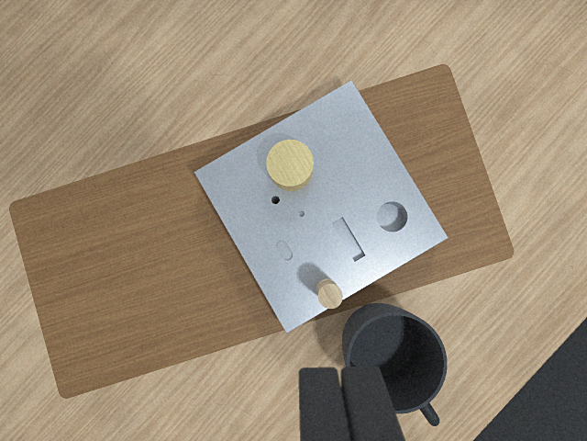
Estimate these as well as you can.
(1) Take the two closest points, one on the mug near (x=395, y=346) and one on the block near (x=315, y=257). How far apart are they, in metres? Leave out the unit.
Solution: 0.019
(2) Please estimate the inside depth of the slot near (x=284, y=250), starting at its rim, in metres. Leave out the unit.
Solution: 0.004
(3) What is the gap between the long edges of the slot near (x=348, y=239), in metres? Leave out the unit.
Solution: 0.012
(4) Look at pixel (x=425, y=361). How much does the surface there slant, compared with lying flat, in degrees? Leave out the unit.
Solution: 88
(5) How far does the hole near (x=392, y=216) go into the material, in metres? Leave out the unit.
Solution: 0.023
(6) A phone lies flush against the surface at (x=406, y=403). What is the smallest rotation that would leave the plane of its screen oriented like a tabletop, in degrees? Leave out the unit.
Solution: 90
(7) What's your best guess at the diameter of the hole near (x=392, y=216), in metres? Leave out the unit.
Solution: 0.029
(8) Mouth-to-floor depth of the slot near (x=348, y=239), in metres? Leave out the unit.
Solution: 0.011
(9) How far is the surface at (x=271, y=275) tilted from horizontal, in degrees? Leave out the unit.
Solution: 0
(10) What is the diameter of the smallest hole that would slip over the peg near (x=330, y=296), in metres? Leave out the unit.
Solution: 0.020
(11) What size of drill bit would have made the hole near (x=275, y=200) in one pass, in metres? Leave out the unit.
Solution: 0.008
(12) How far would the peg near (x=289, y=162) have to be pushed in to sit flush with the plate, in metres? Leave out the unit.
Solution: 0.034
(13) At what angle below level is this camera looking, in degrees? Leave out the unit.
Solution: 86
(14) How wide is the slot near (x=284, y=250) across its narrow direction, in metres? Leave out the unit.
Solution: 0.010
